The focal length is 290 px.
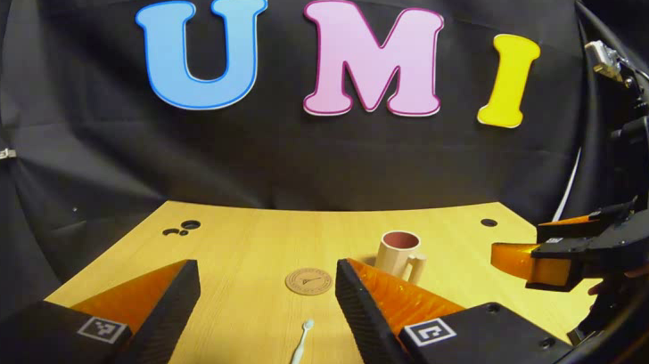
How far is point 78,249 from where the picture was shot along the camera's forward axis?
60.1cm

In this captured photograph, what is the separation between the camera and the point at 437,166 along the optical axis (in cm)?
78.5

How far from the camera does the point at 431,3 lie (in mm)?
560

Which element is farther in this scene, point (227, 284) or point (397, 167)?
point (397, 167)

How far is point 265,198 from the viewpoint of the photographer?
80.2 cm

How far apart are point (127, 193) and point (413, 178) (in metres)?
0.830

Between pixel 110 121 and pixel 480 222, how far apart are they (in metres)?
1.122

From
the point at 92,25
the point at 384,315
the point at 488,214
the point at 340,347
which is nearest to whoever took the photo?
the point at 384,315

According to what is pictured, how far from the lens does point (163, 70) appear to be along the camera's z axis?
54.7cm

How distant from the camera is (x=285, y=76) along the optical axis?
0.616 meters

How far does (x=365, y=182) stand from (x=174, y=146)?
1.753 ft

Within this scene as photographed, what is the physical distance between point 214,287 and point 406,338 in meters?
0.481

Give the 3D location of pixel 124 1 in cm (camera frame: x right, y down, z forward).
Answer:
(-47.9, -49.7, 43.5)

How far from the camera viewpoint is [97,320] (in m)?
0.066

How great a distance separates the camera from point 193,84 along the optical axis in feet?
1.898

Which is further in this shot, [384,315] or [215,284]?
[215,284]

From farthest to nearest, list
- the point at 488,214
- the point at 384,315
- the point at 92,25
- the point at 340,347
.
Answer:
1. the point at 488,214
2. the point at 92,25
3. the point at 340,347
4. the point at 384,315

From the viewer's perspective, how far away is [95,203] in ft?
2.081

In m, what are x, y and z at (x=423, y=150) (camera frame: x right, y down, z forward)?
(0.278, -0.088, 0.757)

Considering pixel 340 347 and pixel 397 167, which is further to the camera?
pixel 397 167

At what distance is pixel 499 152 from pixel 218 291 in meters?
0.865

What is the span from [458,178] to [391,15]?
0.554 m

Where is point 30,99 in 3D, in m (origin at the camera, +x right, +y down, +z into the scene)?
(-0.769, -0.213, 0.420)
